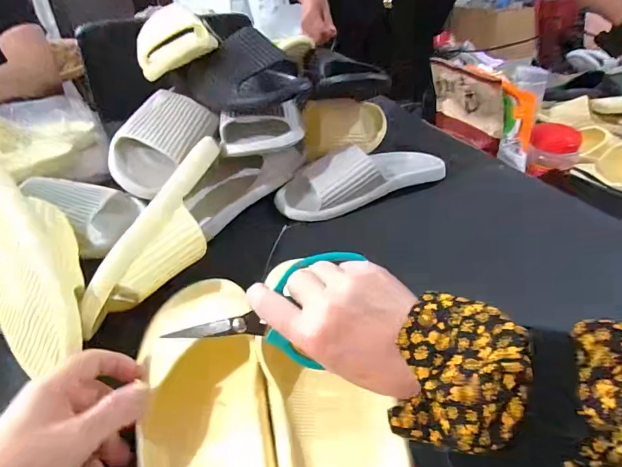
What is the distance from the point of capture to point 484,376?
0.656 feet

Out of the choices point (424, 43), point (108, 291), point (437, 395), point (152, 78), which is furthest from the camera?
point (424, 43)

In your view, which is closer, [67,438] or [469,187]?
[67,438]

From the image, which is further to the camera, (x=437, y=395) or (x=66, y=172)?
(x=66, y=172)

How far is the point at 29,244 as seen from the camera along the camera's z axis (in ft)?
1.123

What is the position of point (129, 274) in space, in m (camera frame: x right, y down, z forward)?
(-0.160, 0.037, 0.349)

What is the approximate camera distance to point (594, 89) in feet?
3.623

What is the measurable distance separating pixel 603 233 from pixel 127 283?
607 millimetres

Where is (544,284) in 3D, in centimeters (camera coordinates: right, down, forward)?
(34.8, 7.6, 58.8)

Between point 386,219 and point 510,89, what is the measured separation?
0.979 feet

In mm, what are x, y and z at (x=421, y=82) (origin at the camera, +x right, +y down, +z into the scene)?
(291, -400, 1044)

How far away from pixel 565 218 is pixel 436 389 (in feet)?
1.606

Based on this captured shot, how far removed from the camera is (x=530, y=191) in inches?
24.28

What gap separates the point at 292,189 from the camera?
60.6 centimetres

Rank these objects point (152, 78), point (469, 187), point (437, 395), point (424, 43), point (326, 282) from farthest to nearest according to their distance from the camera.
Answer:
1. point (424, 43)
2. point (469, 187)
3. point (152, 78)
4. point (326, 282)
5. point (437, 395)

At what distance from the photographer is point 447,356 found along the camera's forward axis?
22.6cm

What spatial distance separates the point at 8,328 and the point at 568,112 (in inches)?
50.84

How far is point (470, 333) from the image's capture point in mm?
228

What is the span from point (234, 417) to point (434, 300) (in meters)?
0.185

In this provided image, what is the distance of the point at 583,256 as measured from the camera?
564 mm

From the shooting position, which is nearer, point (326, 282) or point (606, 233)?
point (326, 282)

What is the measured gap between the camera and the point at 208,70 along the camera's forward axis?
52.3cm

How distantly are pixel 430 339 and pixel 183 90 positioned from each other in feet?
1.611
